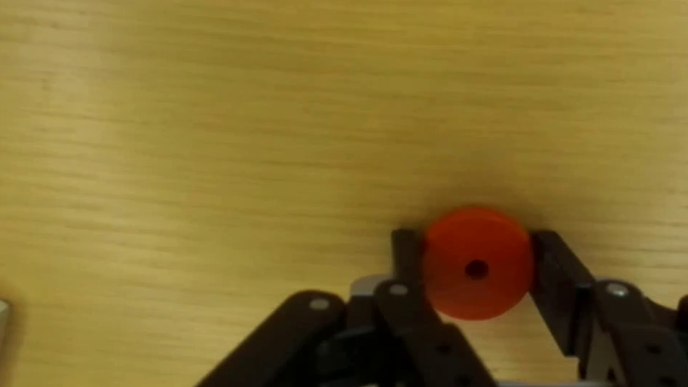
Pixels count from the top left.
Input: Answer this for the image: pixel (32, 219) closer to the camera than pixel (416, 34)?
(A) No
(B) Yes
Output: A
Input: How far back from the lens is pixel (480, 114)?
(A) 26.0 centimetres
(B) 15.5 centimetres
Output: B
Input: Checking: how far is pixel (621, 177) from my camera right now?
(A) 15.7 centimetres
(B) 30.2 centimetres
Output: A
